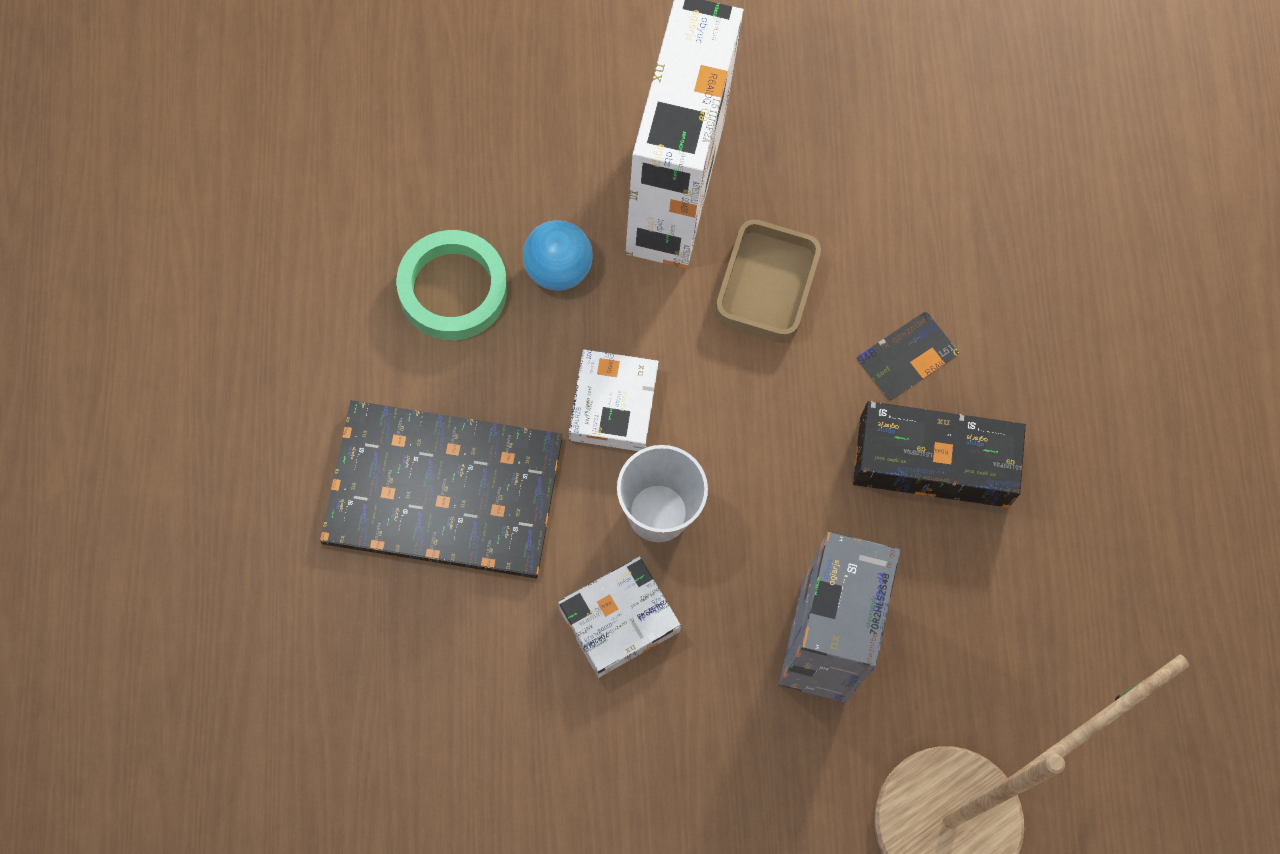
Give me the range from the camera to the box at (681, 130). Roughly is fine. About 1.6 m
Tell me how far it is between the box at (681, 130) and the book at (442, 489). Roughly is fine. About 0.4 m
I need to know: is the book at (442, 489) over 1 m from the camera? Yes
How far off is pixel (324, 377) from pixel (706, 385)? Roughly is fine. About 0.4 m
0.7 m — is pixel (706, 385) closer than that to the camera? No
